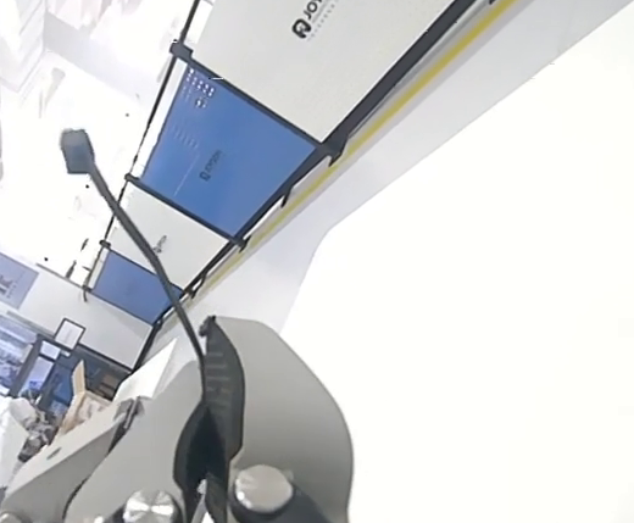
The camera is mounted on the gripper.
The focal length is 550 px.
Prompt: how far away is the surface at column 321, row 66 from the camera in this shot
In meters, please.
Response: 2.73

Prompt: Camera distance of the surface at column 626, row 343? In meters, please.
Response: 0.28

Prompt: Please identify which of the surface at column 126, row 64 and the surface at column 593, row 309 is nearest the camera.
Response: surface at column 593, row 309

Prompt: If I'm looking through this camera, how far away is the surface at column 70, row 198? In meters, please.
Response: 5.09

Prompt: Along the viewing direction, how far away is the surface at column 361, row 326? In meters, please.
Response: 0.52

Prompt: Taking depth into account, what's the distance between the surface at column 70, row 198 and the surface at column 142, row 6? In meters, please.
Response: 1.92

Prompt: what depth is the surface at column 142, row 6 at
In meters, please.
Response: 5.44

